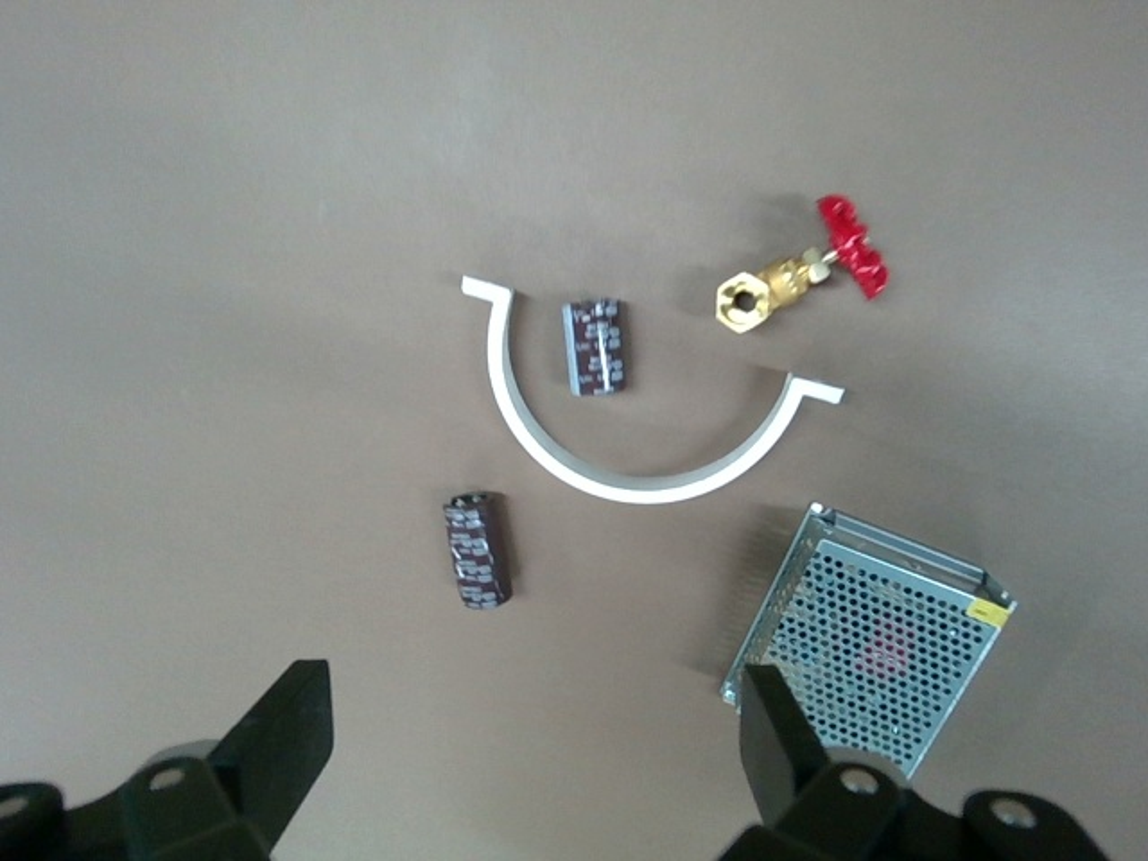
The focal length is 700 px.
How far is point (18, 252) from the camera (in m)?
0.41
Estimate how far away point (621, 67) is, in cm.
33.8
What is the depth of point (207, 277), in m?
0.40
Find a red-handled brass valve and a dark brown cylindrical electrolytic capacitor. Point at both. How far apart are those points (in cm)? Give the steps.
Red-handled brass valve: at (747, 296), depth ≈ 34.7 cm
Dark brown cylindrical electrolytic capacitor: at (476, 533), depth ≈ 38.3 cm
Difference across the image ≈ 18.7 cm
Depth difference = 38.3 - 34.7 = 3.6 cm
Straight-line distance = √(difference across the image² + depth difference²) = √(18.7² + 3.6²) = 19.0 cm
